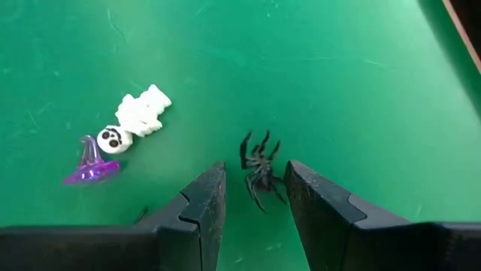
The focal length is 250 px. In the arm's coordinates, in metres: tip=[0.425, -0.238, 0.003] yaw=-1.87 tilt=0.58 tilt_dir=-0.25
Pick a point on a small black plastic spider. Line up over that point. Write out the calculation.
Small black plastic spider: pixel (261, 169)
Going straight down, the gripper lands at: (262, 175)
Offset right in the image: about -0.001 m
Offset up in the image: about 0.002 m
Image right, in the arm's axes = (cos(yaw), sin(yaw)) = (cos(-1.87), sin(-1.87)) = (-0.295, -0.956)
Image up, in the arm's axes = (-sin(yaw), cos(yaw)) = (0.956, -0.295)
Move = offset right * image right + offset up * image up = -0.001 * (-0.295, -0.956) + 0.002 * (0.956, -0.295) = (0.002, 0.000) m
Target = tip + move = (0.425, -0.238) + (0.002, 0.000) = (0.427, -0.238) m
Distance to move = sqrt(0.002^2 + 0.000^2) = 0.002 m
Lined up to begin with (within 0.02 m)? 0.002 < 0.02, so yes
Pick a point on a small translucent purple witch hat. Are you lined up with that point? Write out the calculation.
Small translucent purple witch hat: pixel (92, 165)
Going straight down, the gripper lands at: (262, 175)
Offset right in the image: about -0.076 m
Offset up in the image: about 0.004 m
Image right, in the arm's axes = (cos(yaw), sin(yaw)) = (cos(-1.87), sin(-1.87)) = (-0.295, -0.956)
Image up, in the arm's axes = (-sin(yaw), cos(yaw)) = (0.956, -0.295)
Move = offset right * image right + offset up * image up = -0.076 * (-0.295, -0.956) + 0.004 * (0.956, -0.295) = (0.026, 0.071) m
Target = tip + move = (0.425, -0.238) + (0.026, 0.071) = (0.451, -0.167) m
Distance to move = sqrt(0.026^2 + 0.071^2) = 0.076 m
Lined up (within 0.02 m)? 0.076 >= 0.02, so no
